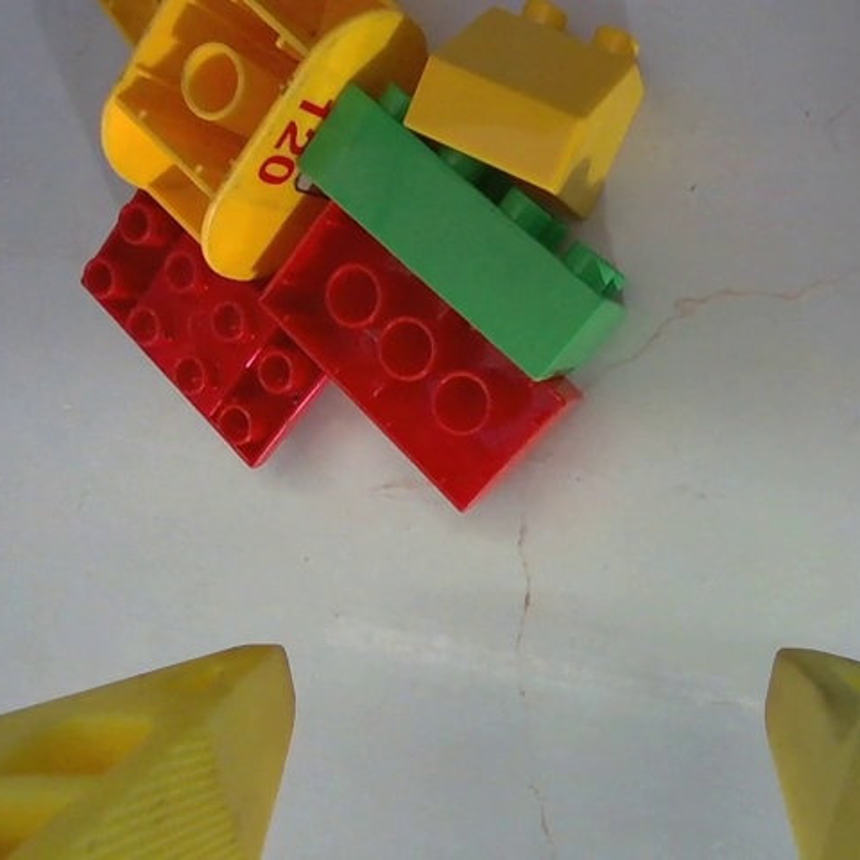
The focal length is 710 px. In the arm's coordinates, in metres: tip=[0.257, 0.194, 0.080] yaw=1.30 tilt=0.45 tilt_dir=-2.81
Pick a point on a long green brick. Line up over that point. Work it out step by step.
Long green brick: pixel (447, 215)
Where the gripper would land: (609, 549)
Offset right in the image ≈ -0.025 m
Offset up in the image ≈ 0.069 m
Image right, in the arm's axes = (cos(yaw), sin(yaw)) = (cos(1.30), sin(1.30)) = (0.267, 0.964)
Image up, in the arm's axes = (-sin(yaw), cos(yaw)) = (-0.964, 0.267)
Move = offset right * image right + offset up * image up = -0.025 * (0.267, 0.964) + 0.069 * (-0.964, 0.267) = (-0.073, -0.006) m
New position = tip + move = (0.257, 0.194) + (-0.073, -0.006) = (0.184, 0.188) m
Length of the move = sqrt((-0.073)^2 + (-0.006)^2) = 0.073 m
Lined up before the move (within 0.02 m)? 0.073 >= 0.02, so no
